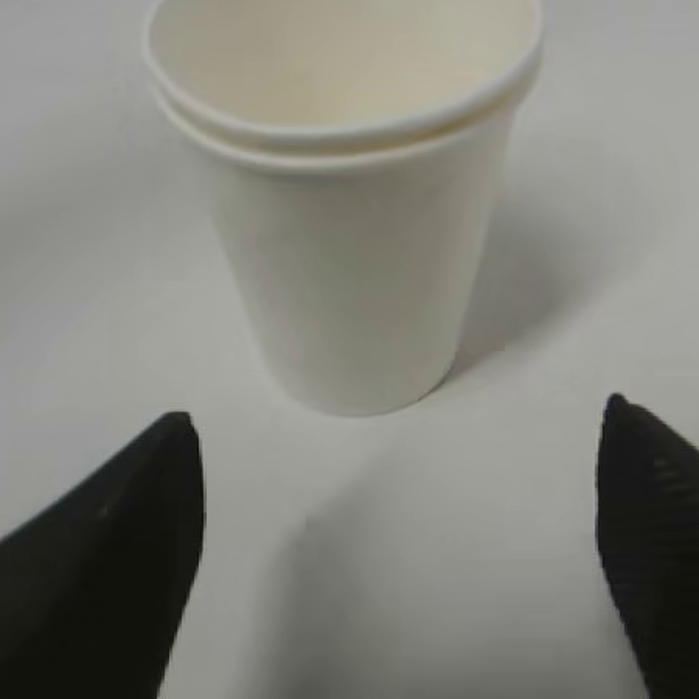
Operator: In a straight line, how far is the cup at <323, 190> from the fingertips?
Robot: Something like 4.6 cm.
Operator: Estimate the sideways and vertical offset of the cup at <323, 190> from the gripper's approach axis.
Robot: Shift 1.2 cm left and 3.7 cm up.
